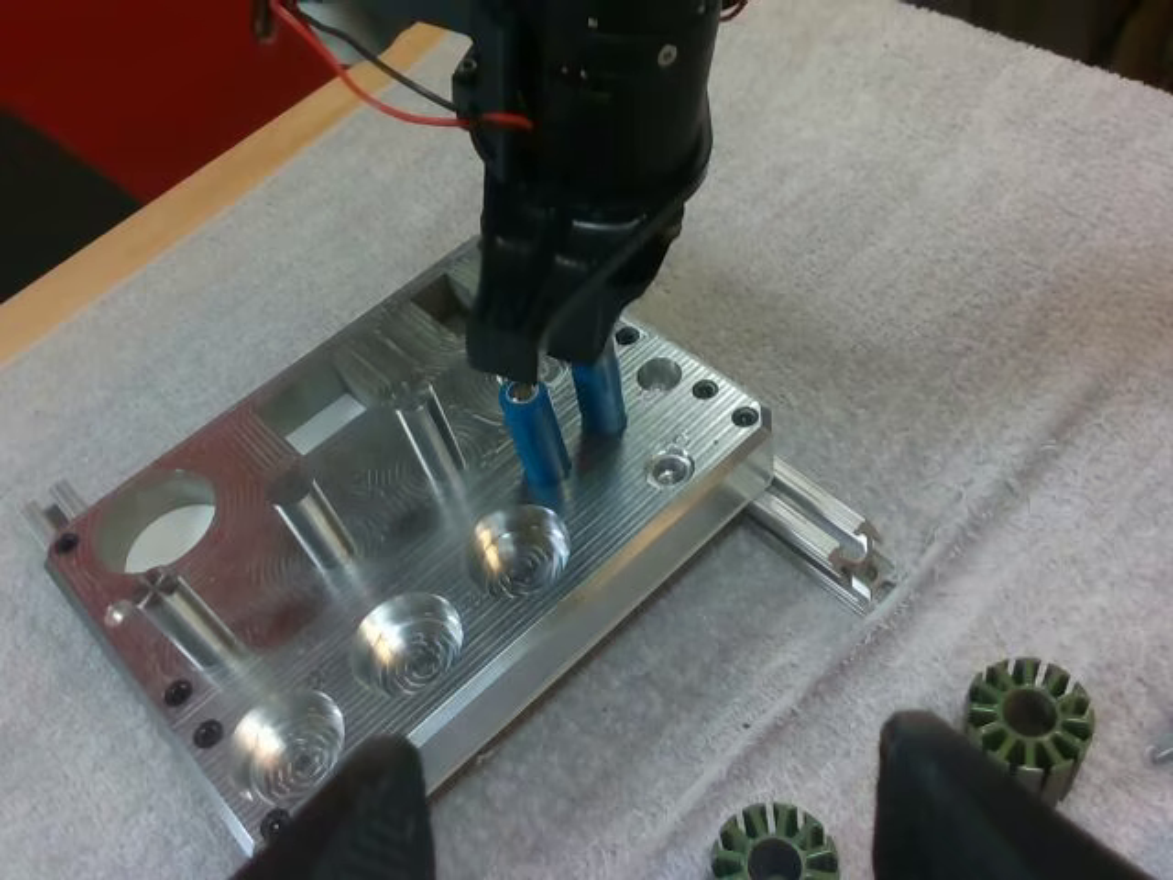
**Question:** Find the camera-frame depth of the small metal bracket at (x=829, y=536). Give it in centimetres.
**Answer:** 43.0 cm

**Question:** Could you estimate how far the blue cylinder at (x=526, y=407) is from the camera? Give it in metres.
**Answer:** 0.390 m

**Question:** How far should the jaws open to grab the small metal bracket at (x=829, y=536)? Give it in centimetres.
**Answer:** 2.8 cm

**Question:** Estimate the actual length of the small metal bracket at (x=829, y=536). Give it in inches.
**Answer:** 2.5 in

